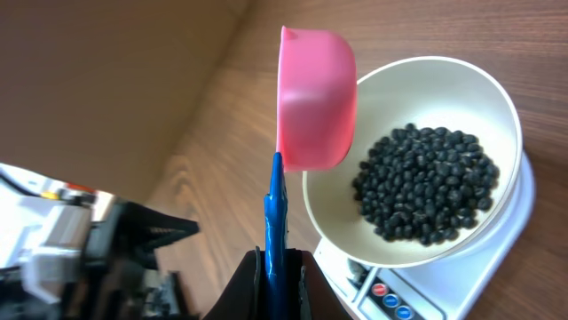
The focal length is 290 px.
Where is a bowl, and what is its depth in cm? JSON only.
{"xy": [430, 92], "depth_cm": 24.7}
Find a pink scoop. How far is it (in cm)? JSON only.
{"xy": [316, 105], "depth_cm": 12.3}
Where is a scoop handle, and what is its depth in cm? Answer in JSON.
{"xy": [272, 266], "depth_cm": 7.6}
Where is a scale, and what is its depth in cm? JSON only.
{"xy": [430, 292], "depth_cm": 23.8}
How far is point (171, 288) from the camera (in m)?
0.586
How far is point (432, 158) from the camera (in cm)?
25.0
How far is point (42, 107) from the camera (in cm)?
73.7
